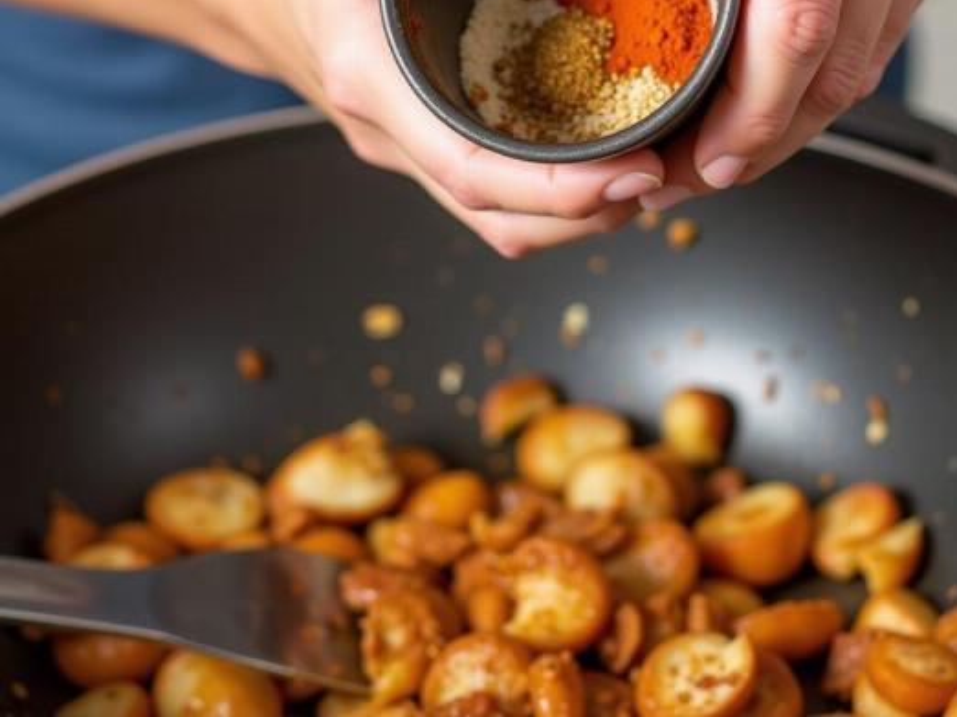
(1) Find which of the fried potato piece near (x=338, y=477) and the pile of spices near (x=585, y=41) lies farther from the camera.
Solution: fried potato piece
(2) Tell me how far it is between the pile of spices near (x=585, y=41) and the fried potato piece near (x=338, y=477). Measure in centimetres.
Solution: 16.8
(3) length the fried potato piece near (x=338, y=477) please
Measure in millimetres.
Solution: 32
